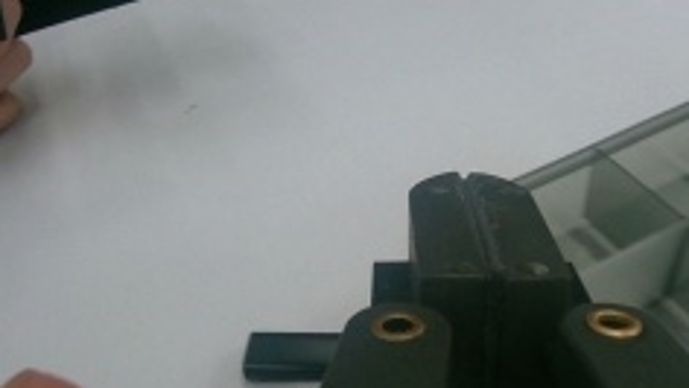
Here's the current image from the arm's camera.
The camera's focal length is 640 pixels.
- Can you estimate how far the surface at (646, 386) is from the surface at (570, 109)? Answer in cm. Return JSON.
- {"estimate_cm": 27.7}
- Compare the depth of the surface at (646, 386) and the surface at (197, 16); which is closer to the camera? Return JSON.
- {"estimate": "surface at (646, 386)"}
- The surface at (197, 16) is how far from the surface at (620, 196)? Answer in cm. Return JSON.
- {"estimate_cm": 32.3}
